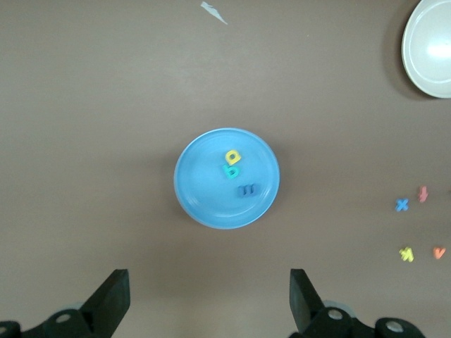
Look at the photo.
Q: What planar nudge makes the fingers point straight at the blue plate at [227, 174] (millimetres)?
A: 10 mm to the right; 26 mm up
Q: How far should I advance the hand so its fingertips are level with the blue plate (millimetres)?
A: 364 mm
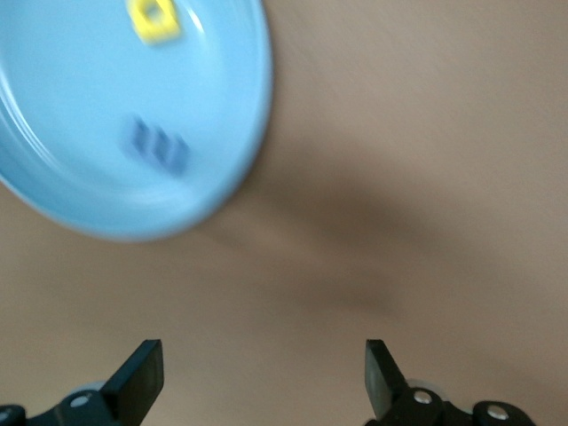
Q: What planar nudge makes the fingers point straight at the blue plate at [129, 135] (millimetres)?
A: 86 mm to the left; 108 mm up
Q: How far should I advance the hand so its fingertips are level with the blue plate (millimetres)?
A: 54 mm
